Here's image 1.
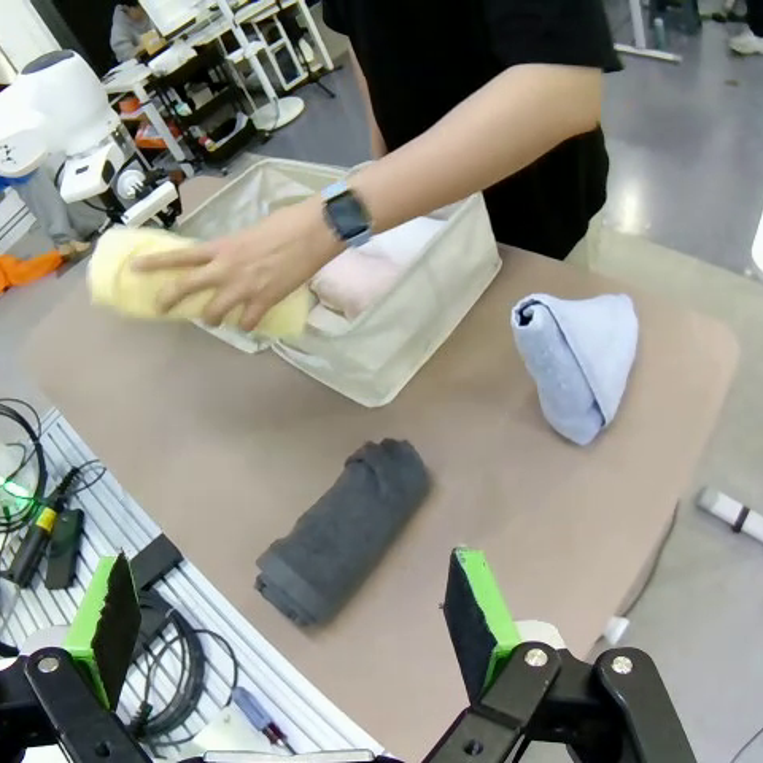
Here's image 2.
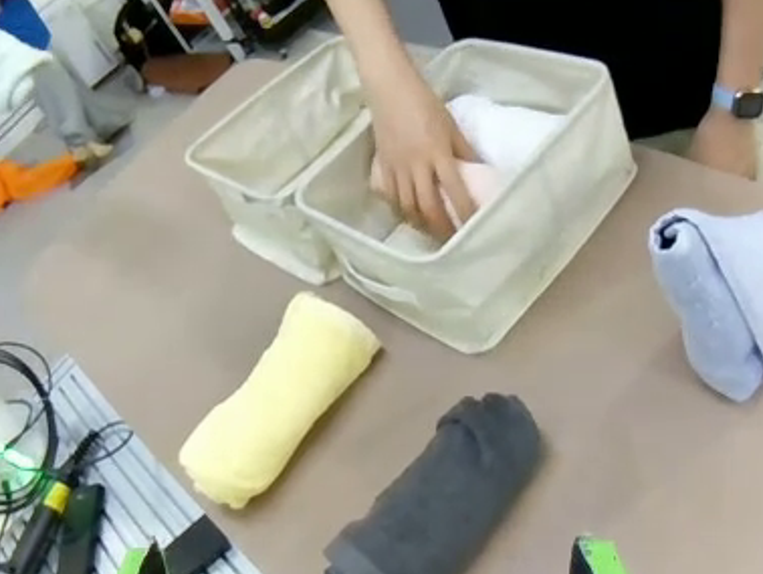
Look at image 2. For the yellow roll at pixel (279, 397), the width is 78 mm.
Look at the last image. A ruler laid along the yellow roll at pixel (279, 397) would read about 216 mm.
